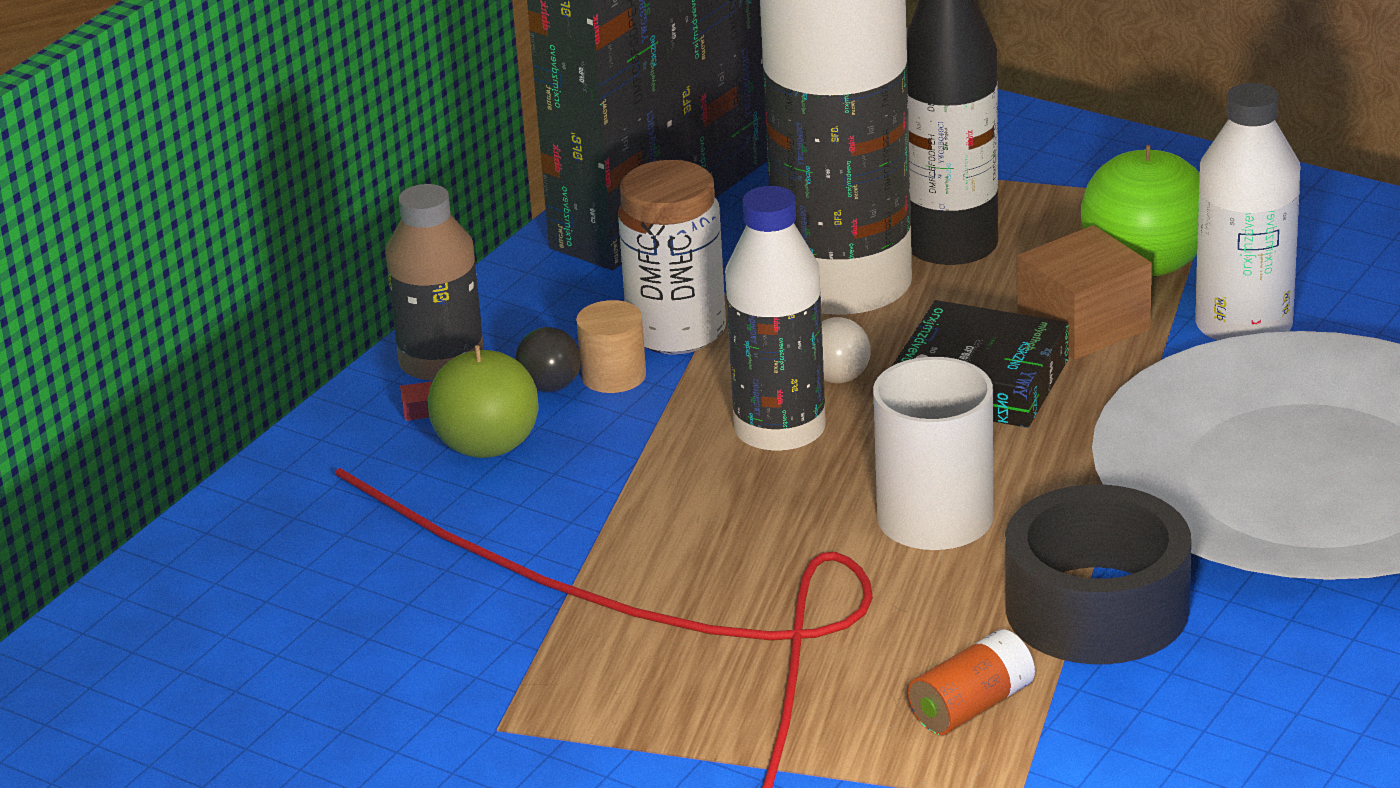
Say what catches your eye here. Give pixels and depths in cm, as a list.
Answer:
- box (999, 351): 206.7 cm
- block (1087, 288): 208.6 cm

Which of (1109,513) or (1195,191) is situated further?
(1195,191)

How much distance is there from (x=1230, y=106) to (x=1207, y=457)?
0.212 m

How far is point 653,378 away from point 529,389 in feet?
0.361

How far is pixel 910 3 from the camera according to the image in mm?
2526

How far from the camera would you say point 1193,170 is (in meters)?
2.161

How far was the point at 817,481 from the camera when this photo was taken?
201.4 centimetres

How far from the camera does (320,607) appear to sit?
1938 mm

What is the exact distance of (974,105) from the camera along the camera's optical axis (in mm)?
2150

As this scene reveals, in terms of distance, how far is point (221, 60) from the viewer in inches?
92.33

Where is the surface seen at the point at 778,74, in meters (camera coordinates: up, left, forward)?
(0.193, -0.047, 2.093)

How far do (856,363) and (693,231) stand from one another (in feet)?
0.414

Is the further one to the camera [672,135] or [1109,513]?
[672,135]

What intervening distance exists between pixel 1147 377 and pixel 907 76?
9.43 inches

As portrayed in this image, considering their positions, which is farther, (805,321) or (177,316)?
(177,316)

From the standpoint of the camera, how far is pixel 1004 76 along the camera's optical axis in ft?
8.241

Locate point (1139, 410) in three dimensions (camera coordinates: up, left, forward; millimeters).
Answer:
(-10, -257, 2031)

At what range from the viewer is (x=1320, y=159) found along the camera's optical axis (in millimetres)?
2399
